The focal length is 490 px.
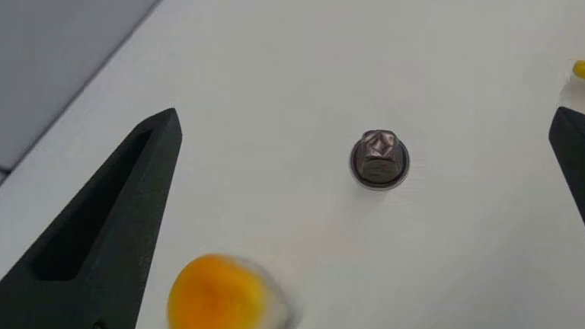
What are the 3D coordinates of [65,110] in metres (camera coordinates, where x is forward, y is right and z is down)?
(0.357, -0.158, -0.039)

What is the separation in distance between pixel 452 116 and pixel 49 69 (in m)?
0.258

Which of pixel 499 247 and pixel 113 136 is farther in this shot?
pixel 113 136

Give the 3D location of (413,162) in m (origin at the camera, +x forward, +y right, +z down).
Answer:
(0.296, 0.075, -0.001)

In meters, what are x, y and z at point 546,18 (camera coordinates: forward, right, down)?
(0.309, 0.169, -0.097)

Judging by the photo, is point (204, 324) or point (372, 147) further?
point (372, 147)

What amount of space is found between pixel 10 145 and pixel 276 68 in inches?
7.08

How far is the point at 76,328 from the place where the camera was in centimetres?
6.9

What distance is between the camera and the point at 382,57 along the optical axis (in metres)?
0.324

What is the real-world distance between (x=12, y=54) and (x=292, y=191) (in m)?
0.183

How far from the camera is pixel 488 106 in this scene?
298mm

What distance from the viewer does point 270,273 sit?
0.292m

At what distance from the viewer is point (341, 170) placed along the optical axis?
304 millimetres

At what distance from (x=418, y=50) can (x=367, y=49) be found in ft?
0.112

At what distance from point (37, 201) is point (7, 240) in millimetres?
30

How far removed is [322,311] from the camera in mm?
280

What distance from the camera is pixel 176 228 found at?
0.313m

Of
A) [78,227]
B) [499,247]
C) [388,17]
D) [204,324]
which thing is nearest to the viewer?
[78,227]

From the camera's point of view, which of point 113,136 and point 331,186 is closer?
point 331,186

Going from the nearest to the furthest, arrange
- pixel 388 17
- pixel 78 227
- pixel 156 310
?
pixel 78 227 < pixel 156 310 < pixel 388 17

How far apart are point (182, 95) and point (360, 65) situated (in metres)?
0.124

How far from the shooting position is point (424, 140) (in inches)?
11.80

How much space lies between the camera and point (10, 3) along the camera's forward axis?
0.278m
